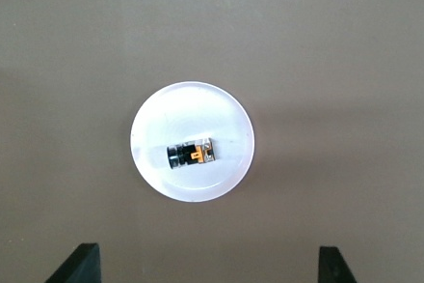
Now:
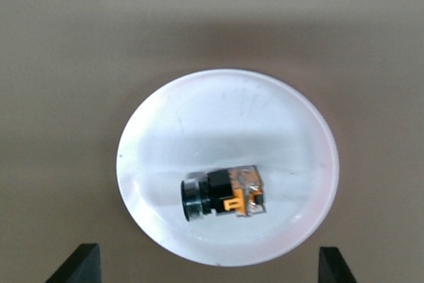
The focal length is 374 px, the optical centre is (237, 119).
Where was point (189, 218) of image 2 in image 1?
[172, 167]
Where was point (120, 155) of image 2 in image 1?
[132, 135]
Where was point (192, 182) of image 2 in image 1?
[173, 147]
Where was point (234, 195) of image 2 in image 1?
[196, 150]
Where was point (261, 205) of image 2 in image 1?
[212, 155]
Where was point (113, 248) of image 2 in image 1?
[128, 200]
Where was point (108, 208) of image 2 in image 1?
[125, 172]
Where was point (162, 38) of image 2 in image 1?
[153, 69]
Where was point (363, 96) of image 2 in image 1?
[265, 92]
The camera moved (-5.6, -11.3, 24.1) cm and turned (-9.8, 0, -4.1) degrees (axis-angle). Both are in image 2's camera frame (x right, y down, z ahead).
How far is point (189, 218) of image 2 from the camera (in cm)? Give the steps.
Match in image 1: (172, 167)
Lens distortion: small
Without the rotation = (172, 167) rotated by (9.8, 0, 4.1) degrees = (171, 98)
Parallax in y = 98 - 218 = -120 px
Pixels from centre = 98 - 119 = -21 px
Depth = (focal length * move down - pixels from centre * move ahead) / parallax = (374 * (-11.3) - (-21) * 24.1) / (-120) = (-4226.2 - (-506.1)) / (-120) = -3720.1 / (-120) = 31.0 cm
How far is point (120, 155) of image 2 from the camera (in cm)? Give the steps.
Match in image 1: (132, 135)
Lens distortion: small
Without the rotation = (132, 135) rotated by (9.8, 0, 4.1) degrees = (132, 63)
Parallax in y = 63 - 155 = -92 px
Pixels from centre = 63 - 119 = -56 px
Depth = (focal length * move down - pixels from centre * move ahead) / parallax = (374 * (-11.3) - (-56) * 24.1) / (-92) = (-4226.2 - (-1349.6)) / (-92) = -2876.6 / (-92) = 31.3 cm
